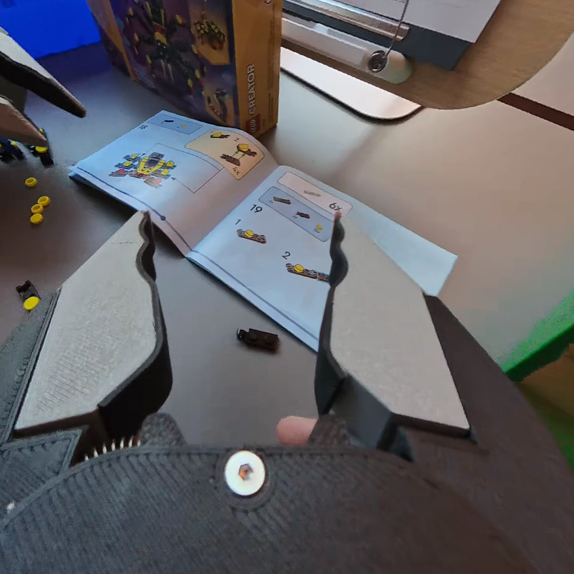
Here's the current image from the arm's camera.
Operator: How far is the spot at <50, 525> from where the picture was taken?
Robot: 45 millimetres
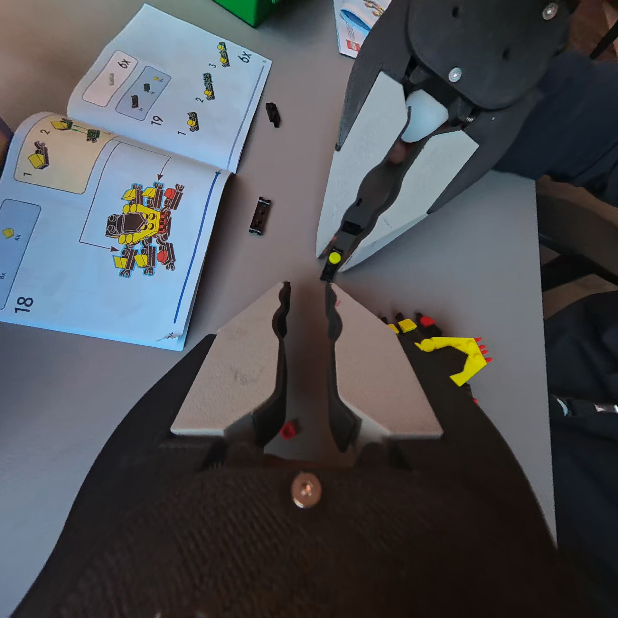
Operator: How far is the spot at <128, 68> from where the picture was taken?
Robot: 181 millimetres
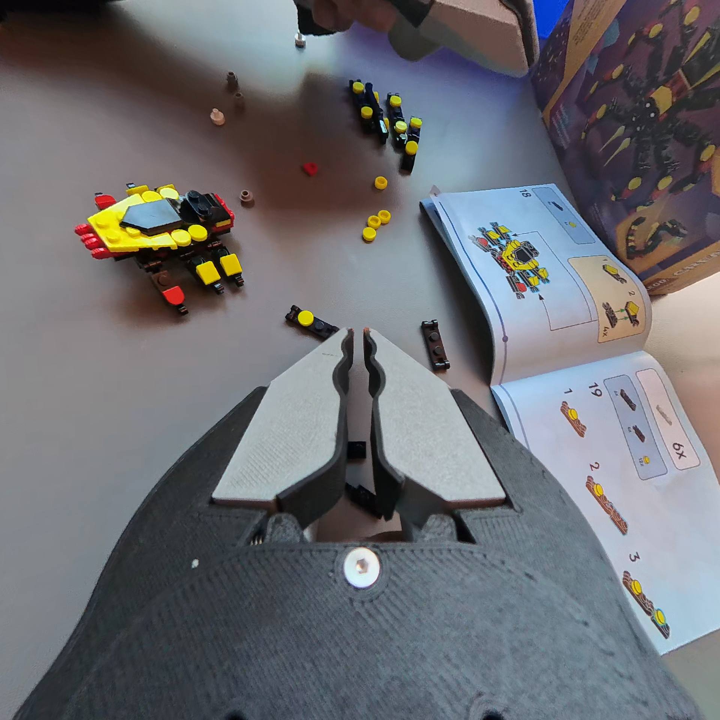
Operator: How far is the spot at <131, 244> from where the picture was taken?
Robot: 132 millimetres
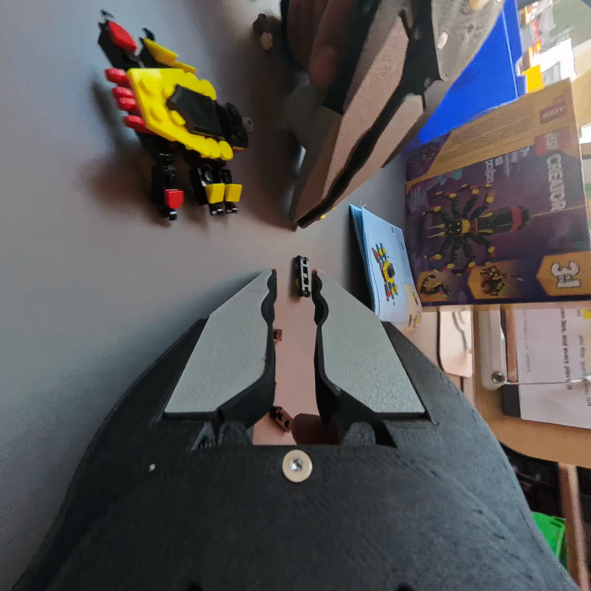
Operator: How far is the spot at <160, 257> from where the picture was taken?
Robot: 115 millimetres
